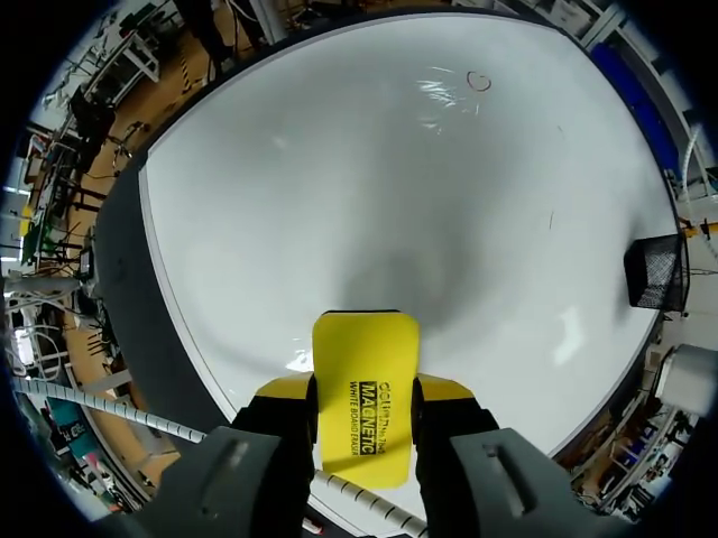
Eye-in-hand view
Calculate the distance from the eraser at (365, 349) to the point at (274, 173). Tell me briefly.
My estimate is 15.2 cm.
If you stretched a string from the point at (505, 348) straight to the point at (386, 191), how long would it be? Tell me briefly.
It comes to 15.4 cm.
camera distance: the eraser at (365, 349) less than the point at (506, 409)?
Yes.
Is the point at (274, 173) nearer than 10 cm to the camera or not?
No.
